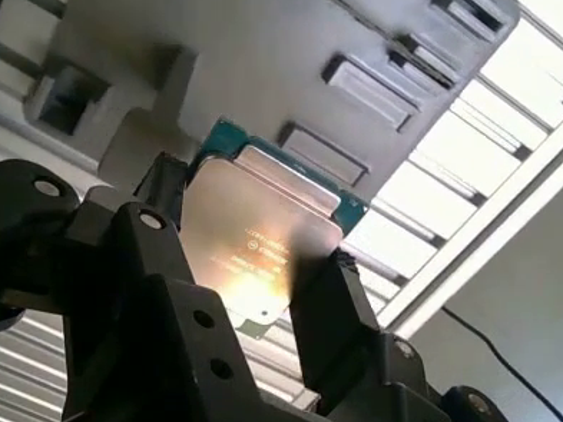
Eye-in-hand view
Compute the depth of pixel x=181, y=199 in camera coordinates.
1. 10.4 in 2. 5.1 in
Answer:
2.
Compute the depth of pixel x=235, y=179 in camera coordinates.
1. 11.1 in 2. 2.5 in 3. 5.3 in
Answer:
3.
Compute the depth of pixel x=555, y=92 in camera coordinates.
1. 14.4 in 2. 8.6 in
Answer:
1.
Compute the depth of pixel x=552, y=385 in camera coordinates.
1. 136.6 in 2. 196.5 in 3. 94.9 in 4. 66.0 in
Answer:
4.
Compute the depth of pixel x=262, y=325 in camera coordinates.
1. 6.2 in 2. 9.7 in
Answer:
1.
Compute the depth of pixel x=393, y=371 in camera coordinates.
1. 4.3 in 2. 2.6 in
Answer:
1.
